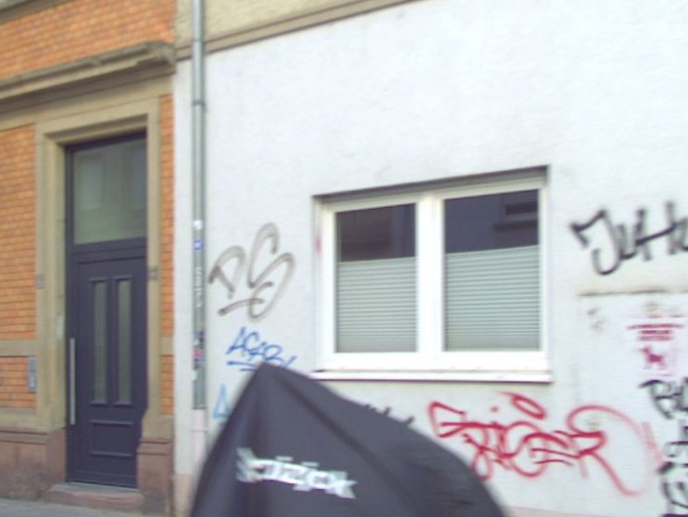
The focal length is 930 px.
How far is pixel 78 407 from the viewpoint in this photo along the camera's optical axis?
28.2 feet

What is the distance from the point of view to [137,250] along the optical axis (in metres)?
8.34

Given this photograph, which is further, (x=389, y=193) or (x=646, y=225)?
(x=389, y=193)

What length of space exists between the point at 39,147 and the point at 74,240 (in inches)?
36.2

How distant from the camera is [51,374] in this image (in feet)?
28.2

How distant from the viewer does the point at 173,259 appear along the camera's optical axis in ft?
25.8

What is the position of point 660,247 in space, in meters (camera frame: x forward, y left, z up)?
(5.86, -1.89, 0.05)

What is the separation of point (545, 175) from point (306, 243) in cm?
186

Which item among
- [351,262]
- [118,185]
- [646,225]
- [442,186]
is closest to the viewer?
[646,225]

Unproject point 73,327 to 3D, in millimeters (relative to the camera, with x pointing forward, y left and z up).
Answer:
(8667, 2595, -637)

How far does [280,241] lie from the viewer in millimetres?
7317

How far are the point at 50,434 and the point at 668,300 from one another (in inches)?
220

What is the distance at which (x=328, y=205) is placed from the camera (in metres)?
7.27

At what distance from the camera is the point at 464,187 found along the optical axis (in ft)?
22.0

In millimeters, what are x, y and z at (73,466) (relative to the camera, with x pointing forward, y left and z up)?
(8535, 2586, -1920)

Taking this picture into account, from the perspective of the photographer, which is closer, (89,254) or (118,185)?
(89,254)

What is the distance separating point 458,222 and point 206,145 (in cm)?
477

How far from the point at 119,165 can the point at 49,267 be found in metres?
1.49

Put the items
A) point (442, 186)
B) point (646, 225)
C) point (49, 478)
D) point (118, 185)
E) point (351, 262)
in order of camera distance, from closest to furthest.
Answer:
point (646, 225) < point (442, 186) < point (351, 262) < point (49, 478) < point (118, 185)

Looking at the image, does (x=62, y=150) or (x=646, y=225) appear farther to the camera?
(x=62, y=150)

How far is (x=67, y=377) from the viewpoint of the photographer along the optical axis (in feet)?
28.6

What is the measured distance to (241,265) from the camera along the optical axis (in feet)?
24.7

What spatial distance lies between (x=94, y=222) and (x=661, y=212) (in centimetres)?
561
